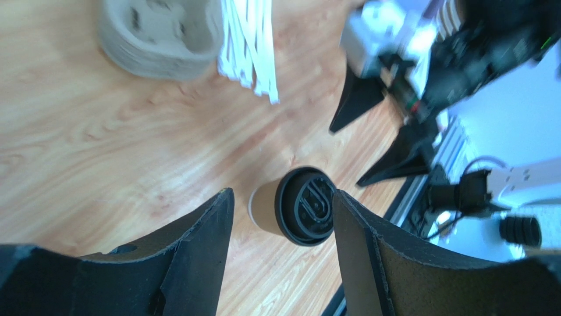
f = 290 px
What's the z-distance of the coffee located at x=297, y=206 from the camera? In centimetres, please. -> Approximately 30.1 cm
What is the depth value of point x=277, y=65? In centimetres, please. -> Approximately 44.4 cm
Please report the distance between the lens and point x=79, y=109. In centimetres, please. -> Approximately 28.3 cm
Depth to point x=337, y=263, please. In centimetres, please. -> Approximately 45.6 cm
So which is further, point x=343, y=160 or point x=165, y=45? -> Point x=343, y=160
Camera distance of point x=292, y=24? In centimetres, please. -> Approximately 47.8 cm
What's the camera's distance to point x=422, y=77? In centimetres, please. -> Approximately 22.8 cm
